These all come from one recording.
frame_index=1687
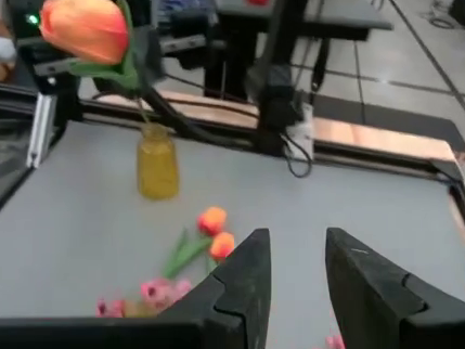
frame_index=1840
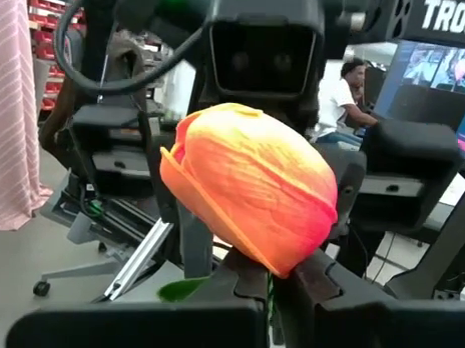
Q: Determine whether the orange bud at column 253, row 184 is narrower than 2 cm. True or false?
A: False.
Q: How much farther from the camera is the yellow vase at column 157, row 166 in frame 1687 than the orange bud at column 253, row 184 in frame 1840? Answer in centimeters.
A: 44.1 cm.
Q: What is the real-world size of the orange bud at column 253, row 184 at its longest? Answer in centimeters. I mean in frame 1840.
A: 4.8 cm.
